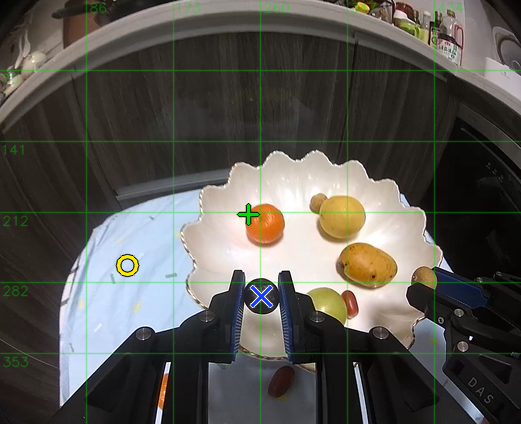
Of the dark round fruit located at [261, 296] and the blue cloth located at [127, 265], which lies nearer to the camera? The dark round fruit.
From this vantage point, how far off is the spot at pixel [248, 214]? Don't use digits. Ten inches.
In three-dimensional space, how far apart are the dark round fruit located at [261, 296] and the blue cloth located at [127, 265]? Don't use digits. Nine inches.
